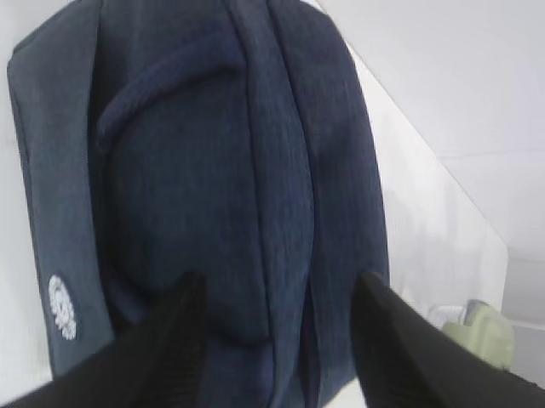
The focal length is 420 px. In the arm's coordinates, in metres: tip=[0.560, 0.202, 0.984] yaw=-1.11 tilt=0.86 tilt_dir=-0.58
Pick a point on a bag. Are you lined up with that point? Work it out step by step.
Bag: at (193, 133)
Where the gripper would land if it went straight down: (155, 270)
Error right in the image ~ 0.001 m
Error up in the image ~ 0.053 m
Image right, in the arm's axes = (cos(yaw), sin(yaw)) = (cos(-1.11), sin(-1.11)) = (0.445, -0.896)
Image up, in the arm's axes = (-sin(yaw), cos(yaw)) = (0.896, 0.445)
Move = error right * image right + error up * image up = 0.001 * (0.445, -0.896) + 0.053 * (0.896, 0.445) = (0.048, 0.023) m
Target = tip + move = (0.560, 0.202) + (0.048, 0.023) = (0.608, 0.225) m
Distance to move = sqrt(0.048**2 + 0.023**2) = 0.053 m
Lined up (within 0.02 m)? 0.053 >= 0.02, so no
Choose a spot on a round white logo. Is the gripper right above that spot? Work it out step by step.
Round white logo: at (60, 297)
Where the gripper would land if it went straight down: (155, 270)
Error right in the image ~ -0.009 m
Error up in the image ~ -0.022 m
Image right, in the arm's axes = (cos(yaw), sin(yaw)) = (cos(-1.11), sin(-1.11)) = (0.445, -0.896)
Image up, in the arm's axes = (-sin(yaw), cos(yaw)) = (0.896, 0.445)
Move = error right * image right + error up * image up = -0.009 * (0.445, -0.896) + (-0.022) * (0.896, 0.445) = (-0.024, -0.002) m
Target = tip + move = (0.560, 0.202) + (-0.024, -0.002) = (0.536, 0.200) m
Distance to move = sqrt((-0.024)**2 + (-0.002)**2) = 0.024 m
Lined up (within 0.02 m)? 0.024 >= 0.02, so no
